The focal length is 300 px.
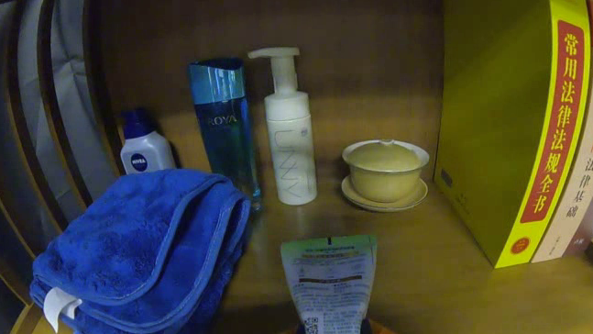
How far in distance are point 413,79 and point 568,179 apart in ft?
0.64

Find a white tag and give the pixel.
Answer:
[60, 307]

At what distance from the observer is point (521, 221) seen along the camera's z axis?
173mm

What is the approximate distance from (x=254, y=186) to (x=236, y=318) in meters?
0.17

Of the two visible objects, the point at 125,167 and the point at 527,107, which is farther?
the point at 125,167

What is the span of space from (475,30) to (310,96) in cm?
18.4

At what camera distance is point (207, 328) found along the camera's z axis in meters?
0.18

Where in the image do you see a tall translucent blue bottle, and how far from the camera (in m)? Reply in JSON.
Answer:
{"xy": [224, 127], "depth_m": 0.282}

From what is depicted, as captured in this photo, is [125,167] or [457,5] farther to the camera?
[125,167]

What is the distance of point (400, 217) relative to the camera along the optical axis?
0.923 feet

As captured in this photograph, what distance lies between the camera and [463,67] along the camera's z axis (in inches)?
9.36

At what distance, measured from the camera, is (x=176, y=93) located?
328mm

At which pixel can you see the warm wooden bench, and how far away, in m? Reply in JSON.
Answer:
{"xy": [520, 317], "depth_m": 0.146}

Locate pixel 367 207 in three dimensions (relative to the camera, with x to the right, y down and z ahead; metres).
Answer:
(0.072, 0.047, 0.298)

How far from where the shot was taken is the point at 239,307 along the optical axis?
0.20 m

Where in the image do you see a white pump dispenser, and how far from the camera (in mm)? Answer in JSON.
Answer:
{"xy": [290, 135], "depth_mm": 296}

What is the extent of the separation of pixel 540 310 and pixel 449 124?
226 millimetres

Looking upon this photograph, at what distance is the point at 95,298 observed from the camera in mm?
141

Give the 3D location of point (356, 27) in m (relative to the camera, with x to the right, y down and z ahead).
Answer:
(0.056, -0.169, 0.277)

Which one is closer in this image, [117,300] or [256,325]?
[117,300]

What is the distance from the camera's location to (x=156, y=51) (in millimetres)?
306

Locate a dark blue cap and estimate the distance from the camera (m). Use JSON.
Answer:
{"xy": [136, 124], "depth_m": 0.314}
